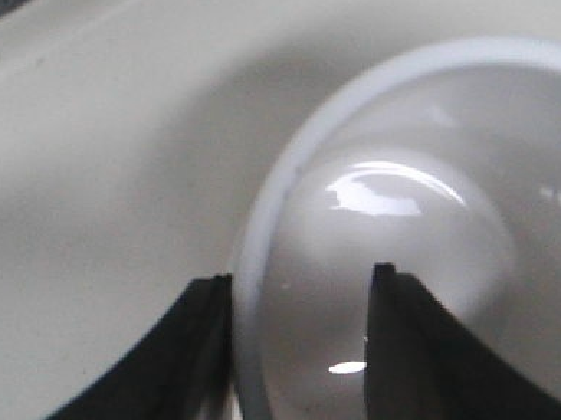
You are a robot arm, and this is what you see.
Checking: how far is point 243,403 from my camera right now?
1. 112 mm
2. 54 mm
1.
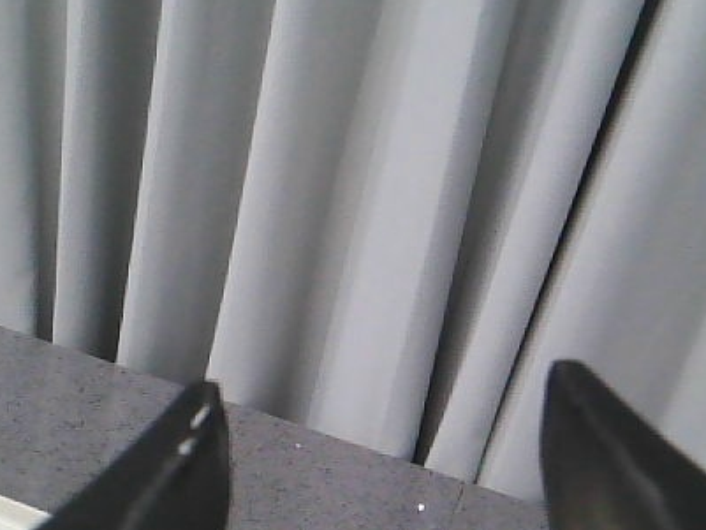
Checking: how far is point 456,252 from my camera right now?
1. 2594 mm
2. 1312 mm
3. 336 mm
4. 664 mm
4.
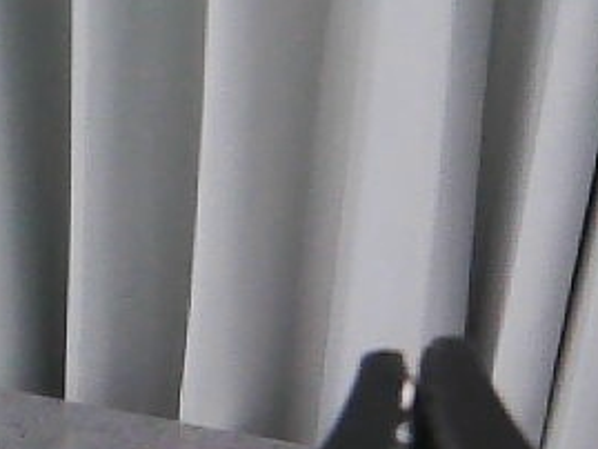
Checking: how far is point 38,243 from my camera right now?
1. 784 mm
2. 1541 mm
1.
